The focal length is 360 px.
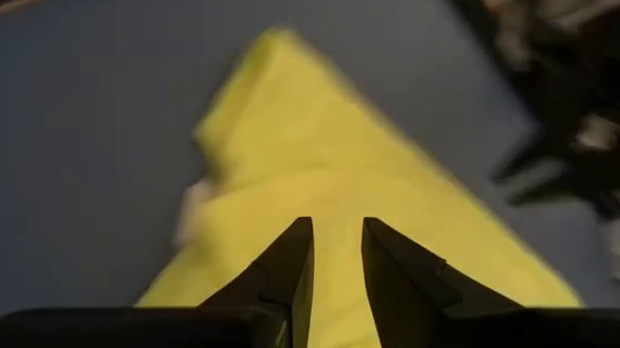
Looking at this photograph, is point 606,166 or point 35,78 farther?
point 606,166

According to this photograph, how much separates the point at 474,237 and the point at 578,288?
20.8cm

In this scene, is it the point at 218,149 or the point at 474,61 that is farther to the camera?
the point at 474,61

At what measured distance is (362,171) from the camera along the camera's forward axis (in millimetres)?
262

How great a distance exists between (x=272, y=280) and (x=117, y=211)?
12.4 centimetres

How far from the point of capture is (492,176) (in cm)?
36.8

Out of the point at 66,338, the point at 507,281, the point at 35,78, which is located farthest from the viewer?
the point at 507,281

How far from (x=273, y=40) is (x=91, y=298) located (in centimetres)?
18.3

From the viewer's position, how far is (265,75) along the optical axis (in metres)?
0.23

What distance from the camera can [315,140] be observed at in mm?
244

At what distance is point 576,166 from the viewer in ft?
0.76

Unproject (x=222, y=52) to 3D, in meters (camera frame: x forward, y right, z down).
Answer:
(0.218, -0.053, -0.074)

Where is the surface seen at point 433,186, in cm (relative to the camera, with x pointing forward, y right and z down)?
(30.4, 10.5, 1.0)

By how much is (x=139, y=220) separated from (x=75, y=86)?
0.225 ft

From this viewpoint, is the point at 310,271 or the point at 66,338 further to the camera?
the point at 310,271

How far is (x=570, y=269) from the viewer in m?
0.42

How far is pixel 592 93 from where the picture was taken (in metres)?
0.22

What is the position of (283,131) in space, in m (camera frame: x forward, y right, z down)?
(0.229, -0.017, -0.027)

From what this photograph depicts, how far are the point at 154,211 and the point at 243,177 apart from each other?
52 mm

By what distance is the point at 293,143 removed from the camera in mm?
232

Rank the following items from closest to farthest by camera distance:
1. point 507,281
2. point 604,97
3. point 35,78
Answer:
point 35,78, point 604,97, point 507,281

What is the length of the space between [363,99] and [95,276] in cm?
21.4

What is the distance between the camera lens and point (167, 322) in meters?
0.04
